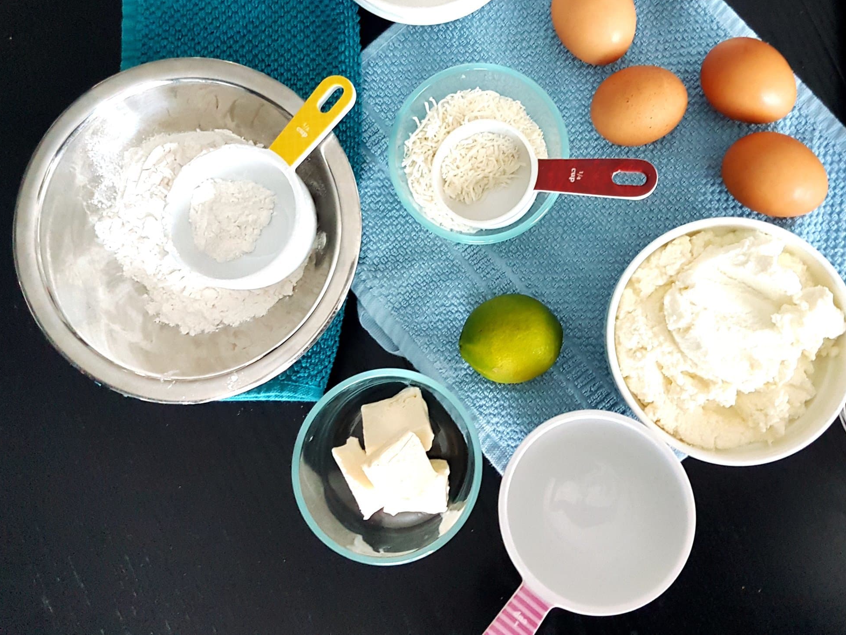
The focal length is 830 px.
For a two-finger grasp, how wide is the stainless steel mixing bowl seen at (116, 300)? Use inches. 7.3 in
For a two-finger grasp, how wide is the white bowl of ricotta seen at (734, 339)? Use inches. 5.3 in
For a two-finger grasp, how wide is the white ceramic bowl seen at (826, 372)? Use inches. 5.3 in
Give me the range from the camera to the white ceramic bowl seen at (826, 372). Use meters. 0.452 m
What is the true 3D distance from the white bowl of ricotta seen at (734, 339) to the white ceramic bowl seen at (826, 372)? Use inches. 2.4 in
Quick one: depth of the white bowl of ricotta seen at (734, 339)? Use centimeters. 43.4 cm
